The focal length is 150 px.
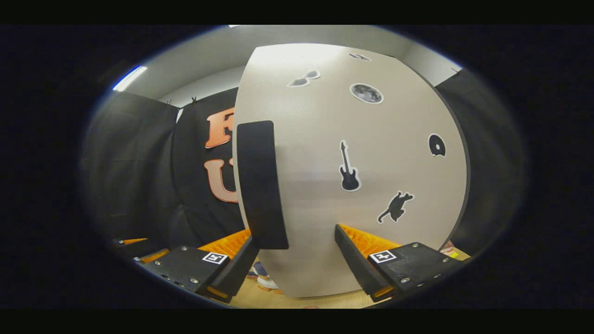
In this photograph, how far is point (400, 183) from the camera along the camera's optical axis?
0.164 meters

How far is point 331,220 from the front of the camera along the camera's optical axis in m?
0.162

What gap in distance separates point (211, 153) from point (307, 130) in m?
0.779

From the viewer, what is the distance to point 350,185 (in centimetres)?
16.4

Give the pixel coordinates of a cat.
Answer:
[395,207]

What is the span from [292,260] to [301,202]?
91mm

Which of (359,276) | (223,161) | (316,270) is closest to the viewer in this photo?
(359,276)

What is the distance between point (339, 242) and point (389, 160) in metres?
0.130

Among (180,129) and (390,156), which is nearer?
(390,156)

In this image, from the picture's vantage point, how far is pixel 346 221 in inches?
6.37

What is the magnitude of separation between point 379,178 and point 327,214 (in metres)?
0.082

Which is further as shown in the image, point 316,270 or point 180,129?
point 180,129

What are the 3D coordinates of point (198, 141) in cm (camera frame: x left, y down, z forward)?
(61.7, -20.5, 75.6)

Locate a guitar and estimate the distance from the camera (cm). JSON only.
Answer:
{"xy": [349, 169], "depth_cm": 16.5}

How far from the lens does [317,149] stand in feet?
0.545

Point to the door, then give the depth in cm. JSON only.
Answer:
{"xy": [325, 138], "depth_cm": 16.7}

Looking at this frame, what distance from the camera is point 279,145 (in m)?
0.165

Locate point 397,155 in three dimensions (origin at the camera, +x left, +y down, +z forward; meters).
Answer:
(-0.134, -0.023, 0.166)

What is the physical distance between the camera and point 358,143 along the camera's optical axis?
0.547 feet

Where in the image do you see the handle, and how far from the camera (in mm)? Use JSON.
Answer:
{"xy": [260, 185], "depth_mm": 122}

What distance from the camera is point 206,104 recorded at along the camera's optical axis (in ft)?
2.587
